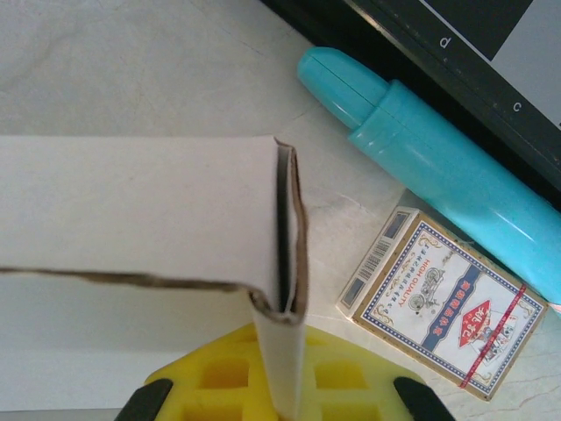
How much further from the lens than the teal marker seen at x=438, y=167 is pixel x=455, y=406?
4.4 centimeters
camera to the patterned card packet seen at x=443, y=303 distance pls
16.0 centimeters
Range to pixel x=337, y=19?
13.5 centimeters
Need the farther of pixel x=282, y=138 and pixel x=427, y=31 from the camera.
Pixel x=282, y=138
